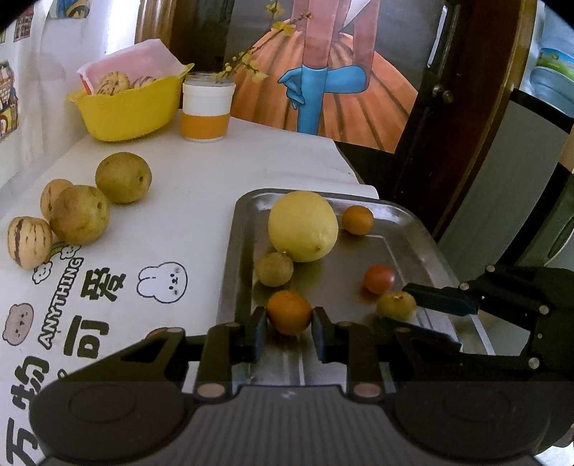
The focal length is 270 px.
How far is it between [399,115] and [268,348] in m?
0.83

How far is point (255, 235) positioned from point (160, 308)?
0.349 feet

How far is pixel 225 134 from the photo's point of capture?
399 millimetres

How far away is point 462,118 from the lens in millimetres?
626

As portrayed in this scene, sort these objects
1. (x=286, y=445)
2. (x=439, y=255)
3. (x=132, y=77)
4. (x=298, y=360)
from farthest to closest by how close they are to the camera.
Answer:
1. (x=132, y=77)
2. (x=439, y=255)
3. (x=298, y=360)
4. (x=286, y=445)

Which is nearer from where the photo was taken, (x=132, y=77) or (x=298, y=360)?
(x=298, y=360)

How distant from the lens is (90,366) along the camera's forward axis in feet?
0.19

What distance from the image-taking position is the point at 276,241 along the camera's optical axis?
20.3cm

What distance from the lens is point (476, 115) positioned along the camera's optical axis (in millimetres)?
572

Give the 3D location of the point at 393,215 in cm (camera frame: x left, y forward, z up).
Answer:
(-12.2, 29.3, 4.0)

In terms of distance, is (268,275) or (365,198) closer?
(268,275)

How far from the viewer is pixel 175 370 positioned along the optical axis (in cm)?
7.7

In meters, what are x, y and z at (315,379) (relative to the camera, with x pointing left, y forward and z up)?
(-0.016, 0.150, -0.080)

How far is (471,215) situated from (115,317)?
2.726ft

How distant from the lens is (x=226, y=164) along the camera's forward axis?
1.092ft

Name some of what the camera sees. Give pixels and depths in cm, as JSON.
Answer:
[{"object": "metal tray", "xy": [244, 229], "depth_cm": 22.8}, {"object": "large yellow citrus", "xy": [303, 226], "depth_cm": 19.3}, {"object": "yellow bowl", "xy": [129, 107], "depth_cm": 27.9}, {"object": "greenish round fruit", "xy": [274, 269], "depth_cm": 18.7}, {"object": "orange fruit", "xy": [289, 312], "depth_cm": 14.9}, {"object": "orange-white cup", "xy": [205, 111], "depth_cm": 34.1}]

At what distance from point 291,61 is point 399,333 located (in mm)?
732

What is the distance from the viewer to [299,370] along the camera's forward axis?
15.3 cm
